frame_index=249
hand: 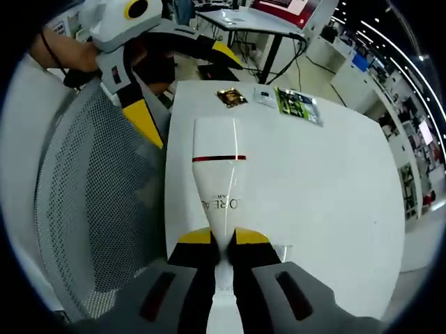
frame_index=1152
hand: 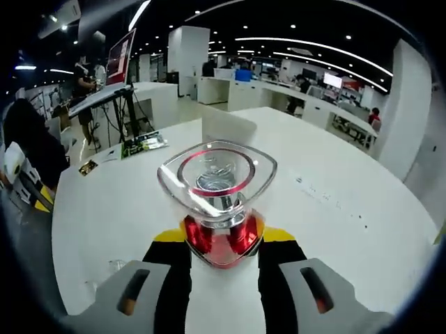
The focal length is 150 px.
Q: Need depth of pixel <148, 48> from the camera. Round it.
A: It's roughly 352cm from the lens.
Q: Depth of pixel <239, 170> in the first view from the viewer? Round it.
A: Its depth is about 11cm.
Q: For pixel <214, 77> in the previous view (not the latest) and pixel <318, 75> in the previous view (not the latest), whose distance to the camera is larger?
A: Pixel <318, 75> in the previous view (not the latest), I'd say.
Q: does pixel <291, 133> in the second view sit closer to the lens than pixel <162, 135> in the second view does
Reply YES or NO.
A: NO.
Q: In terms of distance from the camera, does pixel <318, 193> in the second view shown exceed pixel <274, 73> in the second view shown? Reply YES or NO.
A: NO.
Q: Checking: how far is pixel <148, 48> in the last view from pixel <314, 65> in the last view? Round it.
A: The distance is about 625cm.
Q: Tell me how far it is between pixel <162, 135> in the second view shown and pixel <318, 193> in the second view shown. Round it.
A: My estimate is 51cm.
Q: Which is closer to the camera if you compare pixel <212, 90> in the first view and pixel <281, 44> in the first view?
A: It looks like pixel <212, 90> in the first view is nearer.
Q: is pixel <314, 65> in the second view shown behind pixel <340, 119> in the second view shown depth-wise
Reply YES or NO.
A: YES.
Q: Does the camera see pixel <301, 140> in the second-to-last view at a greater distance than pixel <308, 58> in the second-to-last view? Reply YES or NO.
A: NO.
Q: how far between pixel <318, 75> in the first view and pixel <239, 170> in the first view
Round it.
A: They're about 314cm apart.
